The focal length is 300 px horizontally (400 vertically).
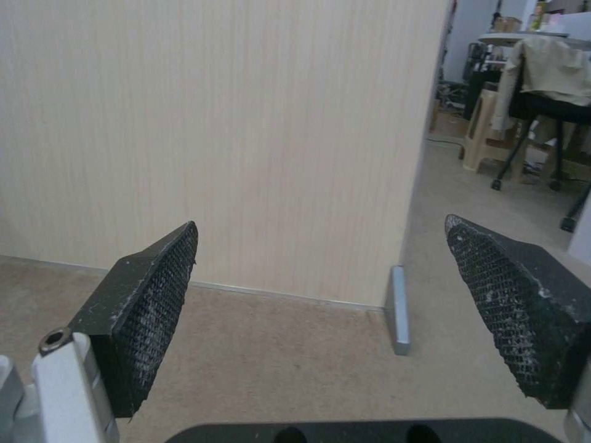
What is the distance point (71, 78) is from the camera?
0.674 metres

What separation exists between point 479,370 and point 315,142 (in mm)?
541

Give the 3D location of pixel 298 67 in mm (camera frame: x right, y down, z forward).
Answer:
(1, -252, 651)

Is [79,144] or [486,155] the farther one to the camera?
[486,155]

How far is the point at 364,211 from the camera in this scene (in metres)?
0.743

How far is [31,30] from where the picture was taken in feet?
2.121

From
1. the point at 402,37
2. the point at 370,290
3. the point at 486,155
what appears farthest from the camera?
the point at 486,155

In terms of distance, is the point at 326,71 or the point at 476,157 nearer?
the point at 326,71

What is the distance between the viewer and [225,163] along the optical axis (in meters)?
0.722

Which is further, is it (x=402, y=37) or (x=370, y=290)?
(x=370, y=290)

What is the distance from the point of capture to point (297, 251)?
77.6 cm

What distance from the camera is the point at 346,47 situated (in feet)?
2.079

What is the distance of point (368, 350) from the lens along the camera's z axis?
0.699 meters

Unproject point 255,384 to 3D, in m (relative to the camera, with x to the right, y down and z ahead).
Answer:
(-0.084, 0.244, 0.598)

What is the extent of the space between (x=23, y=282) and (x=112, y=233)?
0.796 ft

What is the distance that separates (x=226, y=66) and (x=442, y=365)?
27.42 inches

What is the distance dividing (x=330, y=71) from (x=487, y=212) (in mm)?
1221

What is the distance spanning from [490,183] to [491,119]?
1.123 ft

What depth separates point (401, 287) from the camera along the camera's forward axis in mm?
750

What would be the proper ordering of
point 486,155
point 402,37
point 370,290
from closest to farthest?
point 402,37 → point 370,290 → point 486,155

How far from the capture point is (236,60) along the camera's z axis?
65.0 cm

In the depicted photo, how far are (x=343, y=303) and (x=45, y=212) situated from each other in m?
0.810

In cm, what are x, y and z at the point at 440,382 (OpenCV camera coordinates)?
(30.6, 25.7, 64.1)
